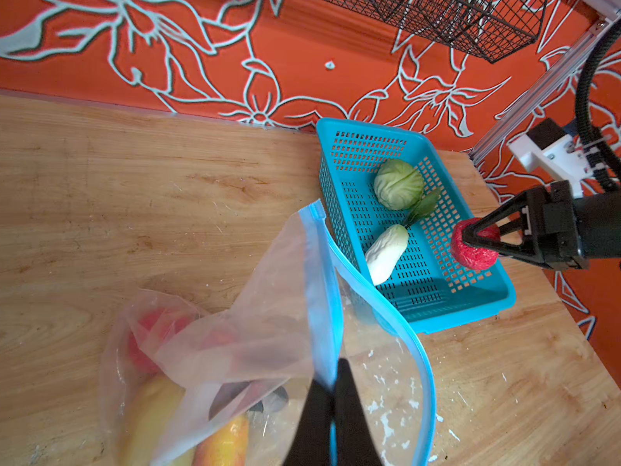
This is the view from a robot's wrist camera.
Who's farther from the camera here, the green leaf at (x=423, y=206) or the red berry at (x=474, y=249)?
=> The green leaf.
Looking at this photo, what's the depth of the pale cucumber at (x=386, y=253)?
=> Around 41.9 cm.
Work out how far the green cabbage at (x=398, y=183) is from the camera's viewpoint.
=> Around 48.0 cm.
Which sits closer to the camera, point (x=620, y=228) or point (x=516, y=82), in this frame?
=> Point (x=620, y=228).
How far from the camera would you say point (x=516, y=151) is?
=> Around 27.5 cm.
